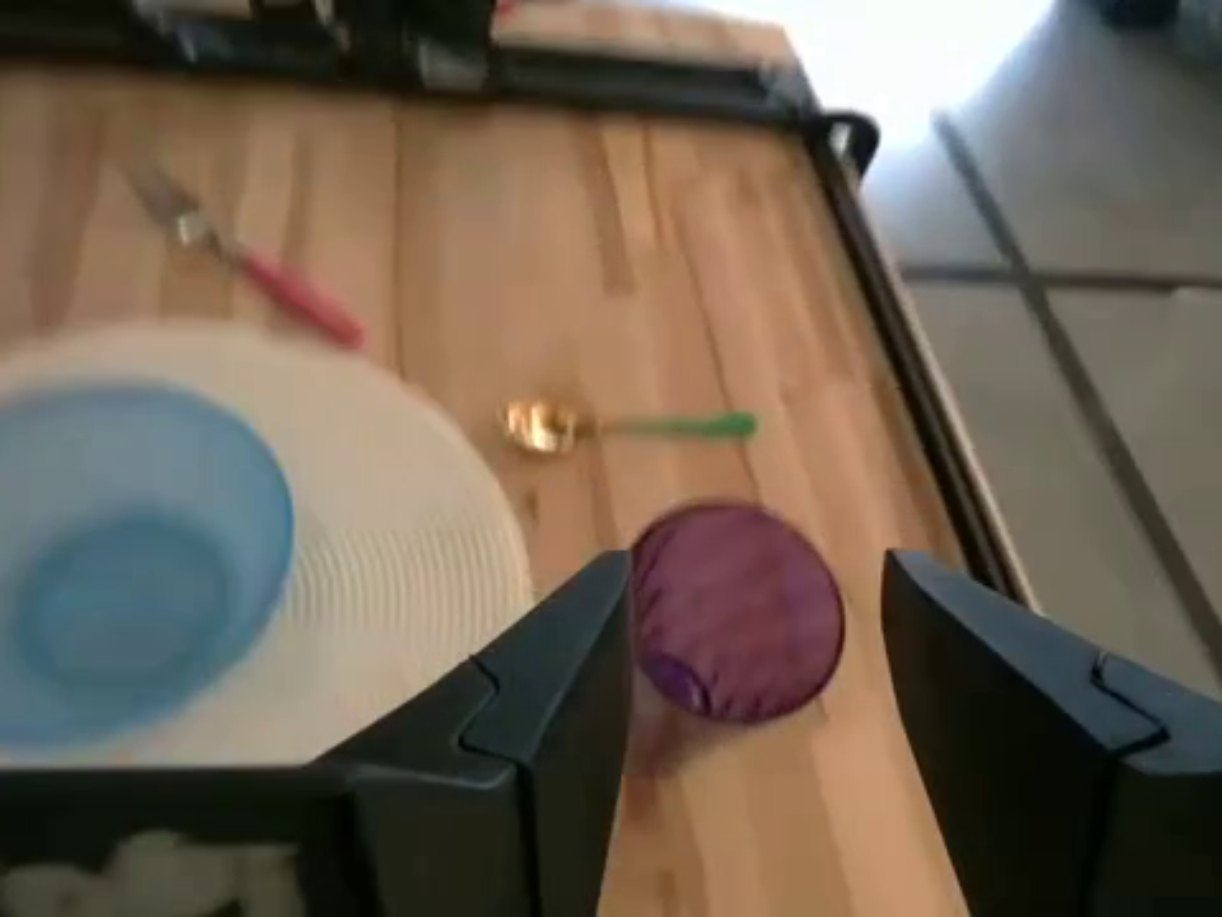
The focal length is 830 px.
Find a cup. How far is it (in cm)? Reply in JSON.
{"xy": [737, 612], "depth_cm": 32.5}
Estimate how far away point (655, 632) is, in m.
0.309
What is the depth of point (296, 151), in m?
0.592
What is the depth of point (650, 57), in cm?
73.2
